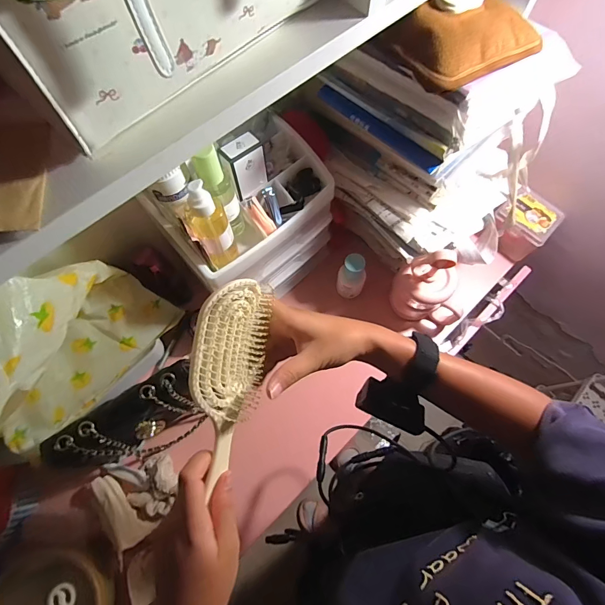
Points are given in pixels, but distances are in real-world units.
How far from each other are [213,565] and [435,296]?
1.501ft

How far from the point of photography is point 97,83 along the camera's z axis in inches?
7.13

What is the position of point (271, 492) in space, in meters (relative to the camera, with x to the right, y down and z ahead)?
(-0.047, 0.298, 0.586)

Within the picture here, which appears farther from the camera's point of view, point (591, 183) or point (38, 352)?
point (591, 183)

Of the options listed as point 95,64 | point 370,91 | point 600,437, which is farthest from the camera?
point 370,91

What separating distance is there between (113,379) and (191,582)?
1.254 ft

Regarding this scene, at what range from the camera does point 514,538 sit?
1.002ft

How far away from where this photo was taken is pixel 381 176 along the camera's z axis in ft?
1.813

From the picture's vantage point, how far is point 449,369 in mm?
343

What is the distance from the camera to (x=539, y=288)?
841 mm

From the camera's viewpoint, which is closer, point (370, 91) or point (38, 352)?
point (38, 352)

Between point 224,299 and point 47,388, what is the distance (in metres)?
0.405

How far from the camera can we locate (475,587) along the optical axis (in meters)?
0.248

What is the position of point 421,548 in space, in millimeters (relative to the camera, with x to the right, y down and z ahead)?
(112, 230, 346)

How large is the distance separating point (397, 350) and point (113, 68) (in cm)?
29.3

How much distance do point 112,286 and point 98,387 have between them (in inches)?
6.78

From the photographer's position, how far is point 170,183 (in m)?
0.405

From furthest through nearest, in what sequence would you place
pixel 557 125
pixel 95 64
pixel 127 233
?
pixel 557 125 > pixel 127 233 > pixel 95 64

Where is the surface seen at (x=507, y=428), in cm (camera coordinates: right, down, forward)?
(18.8, 11.5, 32.9)

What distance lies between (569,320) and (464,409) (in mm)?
679

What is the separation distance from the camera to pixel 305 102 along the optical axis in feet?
1.856

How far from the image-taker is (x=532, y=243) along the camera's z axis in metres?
0.641
